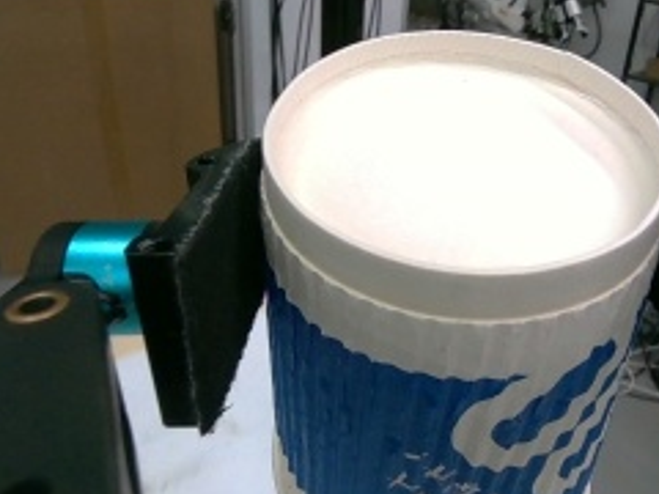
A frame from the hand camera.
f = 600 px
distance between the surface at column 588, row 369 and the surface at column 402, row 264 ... 3.2cm
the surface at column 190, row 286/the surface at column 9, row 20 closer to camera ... the surface at column 190, row 286
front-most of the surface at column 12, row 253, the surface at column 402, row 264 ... the surface at column 402, row 264
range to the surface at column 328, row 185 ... 8.5cm
